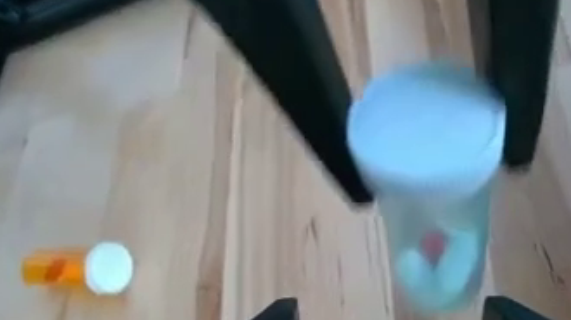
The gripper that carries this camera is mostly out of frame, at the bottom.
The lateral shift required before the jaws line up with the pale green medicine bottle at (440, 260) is 0.005 m to the right.
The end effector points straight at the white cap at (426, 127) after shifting 0.001 m to the right and 0.040 m up.
